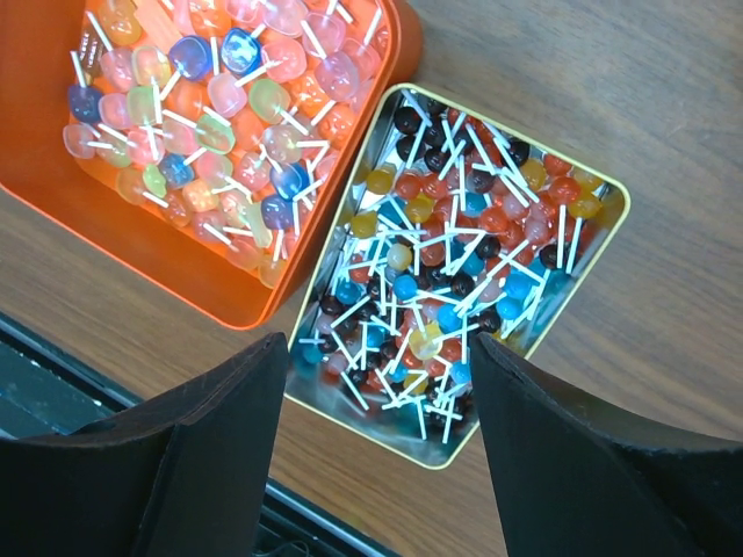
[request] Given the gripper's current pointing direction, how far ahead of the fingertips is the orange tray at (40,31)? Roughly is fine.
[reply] 18 cm
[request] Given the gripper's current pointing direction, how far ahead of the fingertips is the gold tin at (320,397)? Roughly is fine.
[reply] 5 cm
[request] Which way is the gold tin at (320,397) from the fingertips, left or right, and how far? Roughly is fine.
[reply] left by 4 cm
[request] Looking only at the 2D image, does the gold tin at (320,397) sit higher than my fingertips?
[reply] no
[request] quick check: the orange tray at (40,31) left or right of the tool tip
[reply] left
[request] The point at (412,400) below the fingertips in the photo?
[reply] yes
